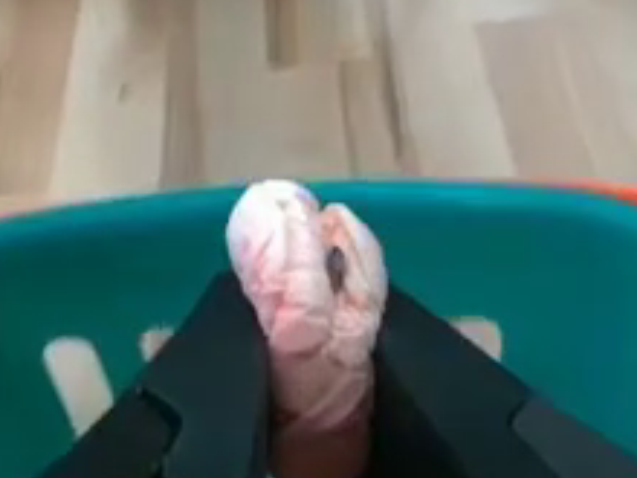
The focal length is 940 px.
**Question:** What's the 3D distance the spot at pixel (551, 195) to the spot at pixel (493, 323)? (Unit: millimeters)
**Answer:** roughly 39 millimeters

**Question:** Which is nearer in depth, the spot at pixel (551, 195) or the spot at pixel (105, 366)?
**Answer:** I'd say the spot at pixel (551, 195).

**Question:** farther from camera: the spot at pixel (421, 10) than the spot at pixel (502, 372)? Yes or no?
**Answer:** Yes

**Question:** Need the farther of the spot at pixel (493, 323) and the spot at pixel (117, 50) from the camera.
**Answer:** The spot at pixel (117, 50) is farther.

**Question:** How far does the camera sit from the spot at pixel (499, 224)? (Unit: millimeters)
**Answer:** Its depth is about 219 millimeters.

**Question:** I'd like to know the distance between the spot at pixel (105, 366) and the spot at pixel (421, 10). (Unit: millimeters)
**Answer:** Roughly 229 millimeters.

